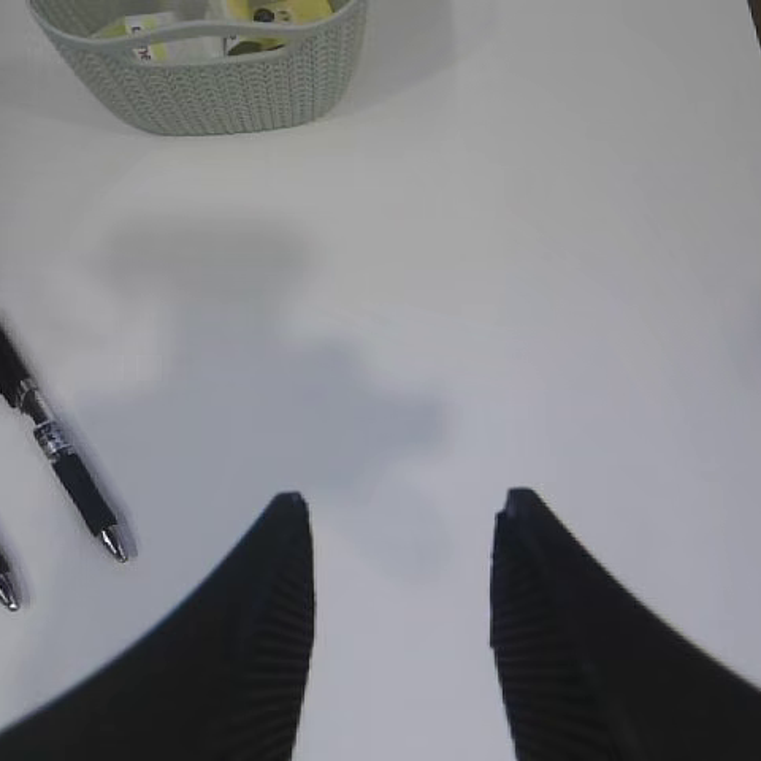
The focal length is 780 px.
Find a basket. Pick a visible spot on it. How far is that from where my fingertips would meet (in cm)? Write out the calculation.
Where the fingertips would meet: pixel (399, 513), depth ≈ 12.1 cm
Basket: pixel (289, 86), depth ≈ 36.9 cm
Ahead = object depth − fingertip depth = 36.9 − 12.1 = 24.8 cm
Right of the fingertips ≈ -5.5 cm
Down from the fingertips ≈ -15.0 cm
Straight-line distance = √(ahead² + right² + down²) = √(24.8² + (-5.5)² + (-15.0)²) = 29.5 cm
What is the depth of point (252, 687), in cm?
7.5
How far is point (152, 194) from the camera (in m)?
0.404
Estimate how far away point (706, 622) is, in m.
0.353
